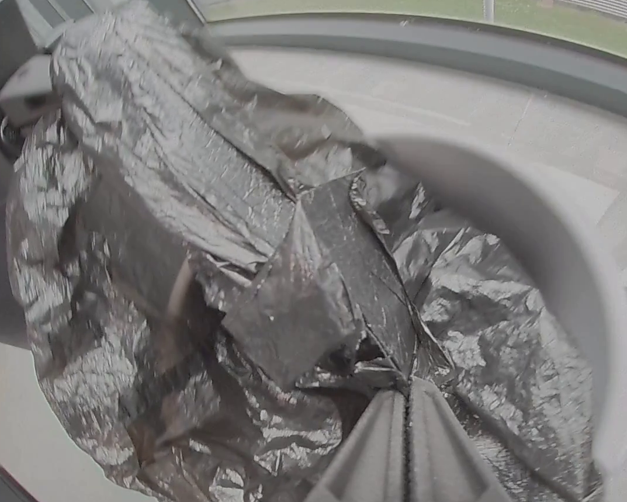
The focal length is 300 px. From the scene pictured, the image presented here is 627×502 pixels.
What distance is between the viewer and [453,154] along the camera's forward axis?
0.140 meters

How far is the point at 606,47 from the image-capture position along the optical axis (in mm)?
244

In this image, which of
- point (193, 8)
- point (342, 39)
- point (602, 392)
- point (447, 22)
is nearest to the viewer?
point (602, 392)

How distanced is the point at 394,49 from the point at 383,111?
5.87 inches

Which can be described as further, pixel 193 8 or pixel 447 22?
pixel 193 8

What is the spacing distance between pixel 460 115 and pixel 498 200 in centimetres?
33.5

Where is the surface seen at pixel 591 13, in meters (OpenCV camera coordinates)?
(0.363, -0.338, 0.224)

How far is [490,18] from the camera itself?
350 mm

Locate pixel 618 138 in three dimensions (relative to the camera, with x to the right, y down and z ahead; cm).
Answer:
(40.3, -15.2, 25.4)

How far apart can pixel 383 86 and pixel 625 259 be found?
463mm

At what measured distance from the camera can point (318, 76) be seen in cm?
56.6

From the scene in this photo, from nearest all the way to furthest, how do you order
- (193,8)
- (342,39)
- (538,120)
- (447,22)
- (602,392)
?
(602,392) < (538,120) < (447,22) < (342,39) < (193,8)

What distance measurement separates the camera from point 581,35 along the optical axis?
26.2 cm

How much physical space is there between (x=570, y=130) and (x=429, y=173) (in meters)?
0.333

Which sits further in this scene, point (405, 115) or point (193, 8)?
point (193, 8)

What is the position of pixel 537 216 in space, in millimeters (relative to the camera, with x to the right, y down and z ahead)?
(99, -14, 110)

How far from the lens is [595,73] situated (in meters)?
0.257

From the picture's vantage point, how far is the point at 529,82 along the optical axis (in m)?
0.339

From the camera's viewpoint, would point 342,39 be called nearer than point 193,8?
Yes

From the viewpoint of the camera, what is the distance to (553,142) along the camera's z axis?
0.996ft

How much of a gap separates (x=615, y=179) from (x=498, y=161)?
0.313m

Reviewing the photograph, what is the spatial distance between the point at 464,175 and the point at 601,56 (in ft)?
1.403

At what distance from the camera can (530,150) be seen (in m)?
0.317
